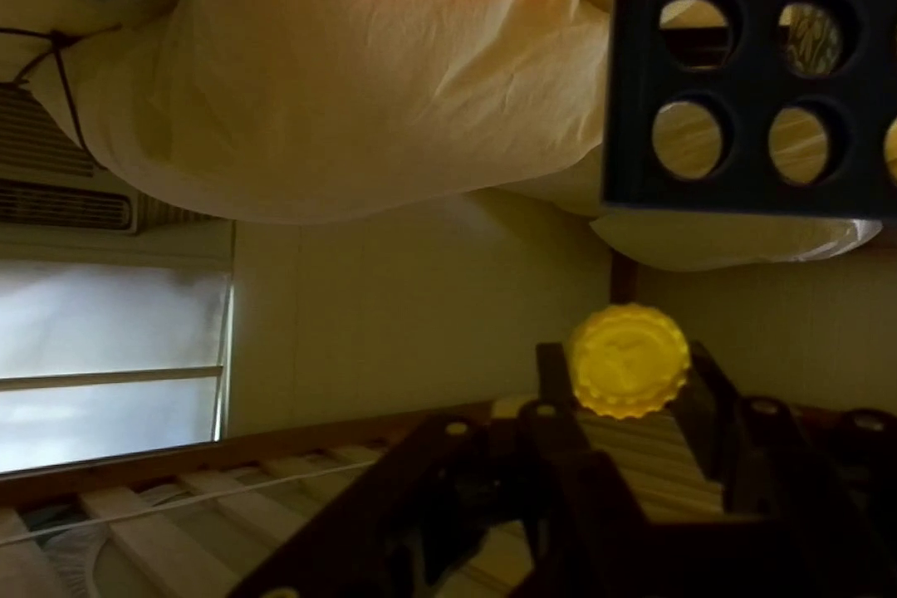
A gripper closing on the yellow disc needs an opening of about 3.0 centimeters.
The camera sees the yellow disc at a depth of 15.3 centimeters.
